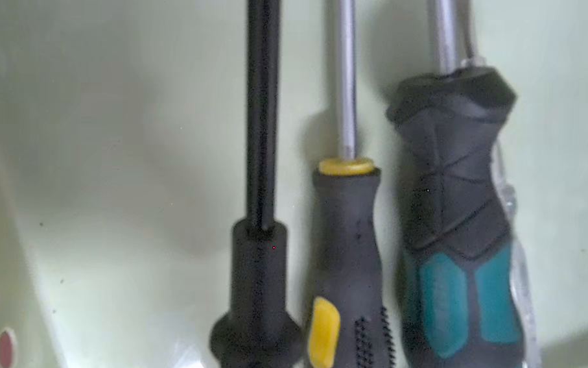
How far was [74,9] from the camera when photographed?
104mm

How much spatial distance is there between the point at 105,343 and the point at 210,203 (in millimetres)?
53

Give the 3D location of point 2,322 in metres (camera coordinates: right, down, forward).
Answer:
(-0.073, 0.032, 0.103)

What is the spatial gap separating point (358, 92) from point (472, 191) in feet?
0.13

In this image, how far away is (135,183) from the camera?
12.0cm

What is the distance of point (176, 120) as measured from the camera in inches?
4.63

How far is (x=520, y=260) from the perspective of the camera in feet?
0.46

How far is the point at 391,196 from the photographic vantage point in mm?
139

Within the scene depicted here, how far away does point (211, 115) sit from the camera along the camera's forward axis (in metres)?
0.12

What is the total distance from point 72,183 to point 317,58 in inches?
2.93

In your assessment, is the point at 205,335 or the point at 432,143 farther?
the point at 205,335

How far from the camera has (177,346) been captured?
5.41 inches

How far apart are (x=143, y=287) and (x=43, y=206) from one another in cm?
3.6

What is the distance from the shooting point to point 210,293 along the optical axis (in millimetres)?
135

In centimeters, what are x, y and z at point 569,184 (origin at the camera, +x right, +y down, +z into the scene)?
(9.0, 0.0, 15.2)

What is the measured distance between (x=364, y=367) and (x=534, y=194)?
78mm

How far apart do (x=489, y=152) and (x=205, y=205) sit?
0.258 feet

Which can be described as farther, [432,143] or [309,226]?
[309,226]

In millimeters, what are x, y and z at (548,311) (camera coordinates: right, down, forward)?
(92, 44, 167)

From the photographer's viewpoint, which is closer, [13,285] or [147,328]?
[13,285]

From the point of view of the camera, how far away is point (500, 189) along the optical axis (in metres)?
0.14
